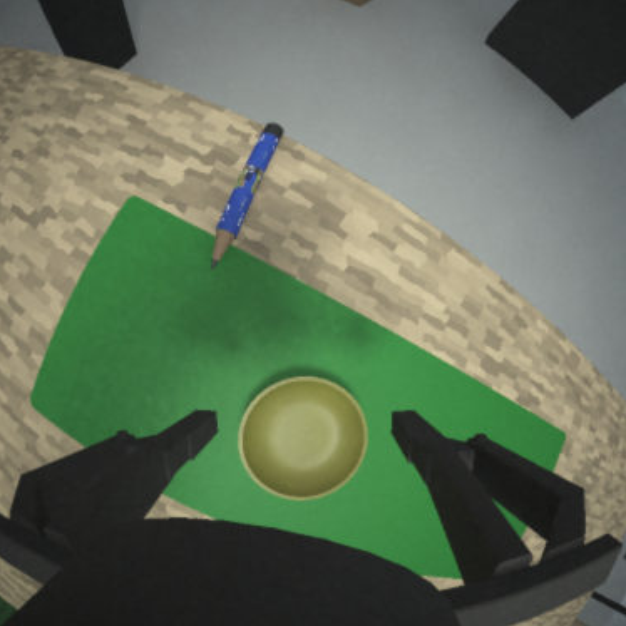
Q: Which of the point at (178, 360) and the point at (511, 166) is at the greater distance from the camera?
A: point at (511, 166)
Q: Which of the point at (392, 178) and the bowl located at (303, 437) is at the greater distance from the camera?
A: point at (392, 178)
Q: Which of the marker located at (245, 189) and the point at (317, 39) is at the greater distance from the camera?
A: point at (317, 39)
Q: Which of the point at (559, 360) and the point at (415, 102) is at the greater distance from the camera?
A: point at (415, 102)
Q: Tell me the distance between the bowl located at (303, 437) and the point at (392, 178). Use cm.
A: 108.7
Q: Using depth, how far is the marker located at (245, 189) from the point at (126, 469), in cm?
A: 23.0
Q: How far away does the point at (126, 469) sit from the point where this was shot, in cm?
A: 7.1
Q: how far away is the point at (178, 360) from the point at (317, 39)
Use cm.
A: 162.0
